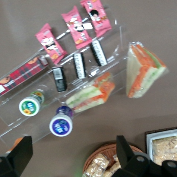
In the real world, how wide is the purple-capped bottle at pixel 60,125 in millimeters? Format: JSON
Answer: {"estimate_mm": 53}
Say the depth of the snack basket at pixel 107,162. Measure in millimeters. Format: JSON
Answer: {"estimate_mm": 581}
